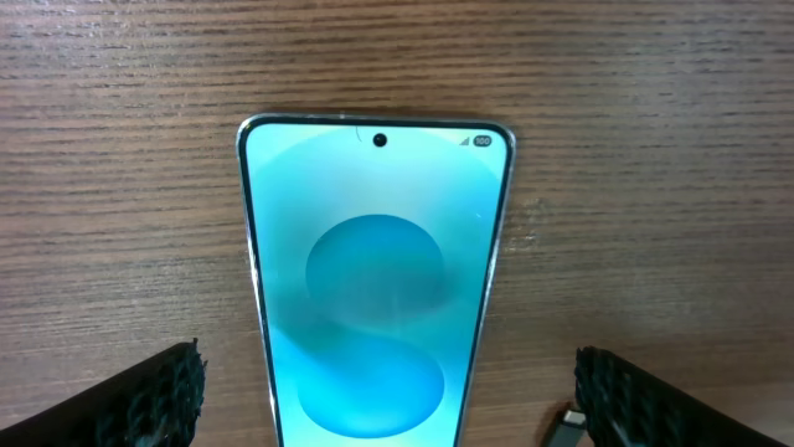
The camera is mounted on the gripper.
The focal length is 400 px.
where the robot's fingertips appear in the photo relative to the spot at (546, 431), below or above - above
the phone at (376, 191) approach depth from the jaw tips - 3.1 cm
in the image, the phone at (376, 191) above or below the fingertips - above
